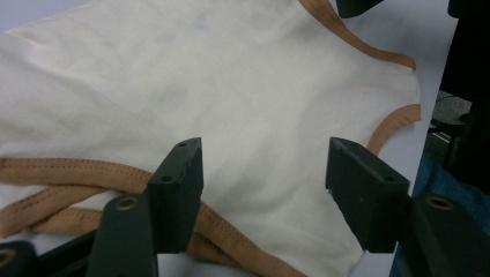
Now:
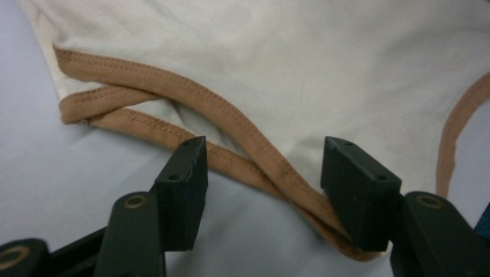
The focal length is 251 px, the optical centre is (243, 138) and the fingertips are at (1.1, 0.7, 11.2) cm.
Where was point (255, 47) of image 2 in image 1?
[195, 124]
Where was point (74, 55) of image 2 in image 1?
[9, 162]
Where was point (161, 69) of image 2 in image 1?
[106, 162]
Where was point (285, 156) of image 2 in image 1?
[234, 225]
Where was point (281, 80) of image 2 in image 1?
[221, 151]
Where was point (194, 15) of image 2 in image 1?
[133, 100]
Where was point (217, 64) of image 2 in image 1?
[161, 146]
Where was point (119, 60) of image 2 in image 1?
[61, 159]
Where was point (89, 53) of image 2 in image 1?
[26, 157]
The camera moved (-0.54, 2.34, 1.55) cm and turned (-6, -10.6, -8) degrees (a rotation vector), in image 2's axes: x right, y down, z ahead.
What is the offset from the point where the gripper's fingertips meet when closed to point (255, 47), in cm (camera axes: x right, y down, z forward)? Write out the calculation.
Same point in image 1: (195, 124)
Lens distortion: small
Corrected for the turn = (195, 124) rotated by (6, 10.6, 8) degrees = (246, 95)
Disparity in y = 95 − 47 = 48 px
Pixels from centre = 95 − 138 = -43 px
Depth = (focal length × move down − pixels from centre × move ahead) ÷ disparity = (251 × 2.34 − (-43) × 1.55) ÷ 48 = (587.34 − (-66.65)) ÷ 48 = 653.99 ÷ 48 = 13.6 cm
Right of the camera = (x − centre x) × depth ÷ focal length = (255 − 243) × 13.6 ÷ 251 = 0.7 cm
Down from the camera = (y − centre y) × depth ÷ focal length = (47 − 138) × 13.6 ÷ 251 = -4.9 cm
Offset = (right, down, depth) − fingertips = (0.7, -4.9, 13.6) − (1.1, 0.7, 11.2) = (-0.4, -5.6, 2.4) cm
If I closed now, would that point be between the fingertips? no
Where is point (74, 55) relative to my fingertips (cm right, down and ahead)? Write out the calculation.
Same point in image 1: (9, 162)
Lens distortion: small
Corrected for the turn = (9, 162) rotated by (6, 10.6, 8) degrees = (84, 109)
Disparity in y = 109 − 55 = 54 px
Pixels from centre = 109 − 138 = -29 px
Depth = (focal length × move down − pixels from centre × move ahead) ÷ disparity = (251 × 2.34 − (-29) × 1.55) ÷ 54 = (587.34 − (-44.95)) ÷ 54 = 632.29 ÷ 54 = 11.7 cm
Right of the camera = (x − centre x) × depth ÷ focal length = (74 − 243) × 11.7 ÷ 251 = -7.9 cm
Down from the camera = (y − centre y) × depth ÷ focal length = (55 − 138) × 11.7 ÷ 251 = -3.9 cm
Offset = (right, down, depth) − fingertips = (-7.9, -3.9, 11.7) − (1.1, 0.7, 11.2) = (-9.0, -4.6, 0.5) cm
If I closed now, would that point be between the fingertips? no
